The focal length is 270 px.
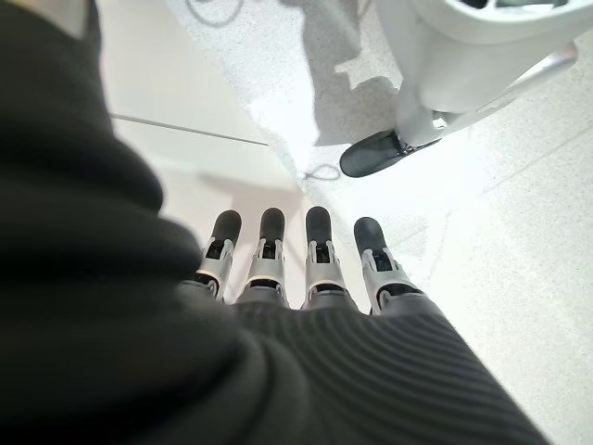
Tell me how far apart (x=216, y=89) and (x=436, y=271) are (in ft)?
1.609

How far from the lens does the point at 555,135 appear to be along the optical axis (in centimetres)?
42.0

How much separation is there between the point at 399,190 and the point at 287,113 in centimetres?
25.5

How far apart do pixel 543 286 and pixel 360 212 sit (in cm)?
32.6

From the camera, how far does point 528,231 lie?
45.5 centimetres

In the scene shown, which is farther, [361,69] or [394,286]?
[361,69]

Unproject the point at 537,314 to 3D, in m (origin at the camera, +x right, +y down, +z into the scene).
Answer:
(0.462, 0.156, 0.471)

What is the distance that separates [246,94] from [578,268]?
655 mm

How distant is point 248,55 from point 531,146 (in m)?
0.511

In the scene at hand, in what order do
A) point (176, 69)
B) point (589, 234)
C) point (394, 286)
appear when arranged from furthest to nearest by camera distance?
point (589, 234), point (176, 69), point (394, 286)

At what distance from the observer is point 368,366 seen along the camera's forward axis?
0.188 feet

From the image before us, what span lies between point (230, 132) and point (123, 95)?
163 millimetres

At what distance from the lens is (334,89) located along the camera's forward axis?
19.85 inches

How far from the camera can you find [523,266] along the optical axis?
466 mm

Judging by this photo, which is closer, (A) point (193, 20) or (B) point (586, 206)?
(B) point (586, 206)

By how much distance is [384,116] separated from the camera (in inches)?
19.27

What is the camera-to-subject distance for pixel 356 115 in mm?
502

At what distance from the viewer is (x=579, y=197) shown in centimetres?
42.5

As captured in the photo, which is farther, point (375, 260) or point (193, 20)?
point (193, 20)

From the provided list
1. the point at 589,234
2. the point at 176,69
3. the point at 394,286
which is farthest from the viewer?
the point at 589,234

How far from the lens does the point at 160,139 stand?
8.80 inches

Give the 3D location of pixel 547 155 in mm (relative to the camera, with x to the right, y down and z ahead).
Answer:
(434, -111, 428)

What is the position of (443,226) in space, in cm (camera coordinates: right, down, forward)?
(30.4, 0.3, 49.1)
